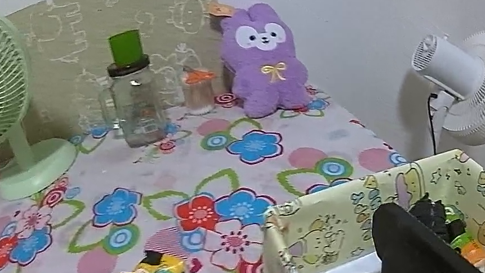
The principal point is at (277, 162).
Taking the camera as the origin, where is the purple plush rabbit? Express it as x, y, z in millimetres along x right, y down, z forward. [-42, -227, 561]
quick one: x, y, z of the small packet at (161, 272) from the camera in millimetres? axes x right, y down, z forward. [-111, 85, 297]
